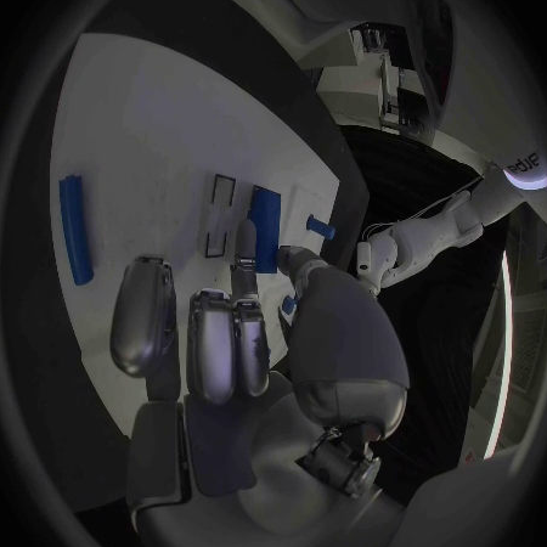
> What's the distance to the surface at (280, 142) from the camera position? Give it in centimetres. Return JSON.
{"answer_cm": 16.1}
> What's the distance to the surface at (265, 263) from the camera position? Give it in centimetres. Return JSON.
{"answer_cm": 14.2}
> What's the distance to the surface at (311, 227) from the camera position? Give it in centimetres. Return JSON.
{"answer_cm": 24.4}
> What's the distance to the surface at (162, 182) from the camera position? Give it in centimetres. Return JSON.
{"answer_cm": 9.3}
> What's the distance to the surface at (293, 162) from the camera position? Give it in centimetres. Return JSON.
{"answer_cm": 18.7}
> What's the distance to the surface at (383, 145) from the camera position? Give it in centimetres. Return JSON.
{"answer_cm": 92.3}
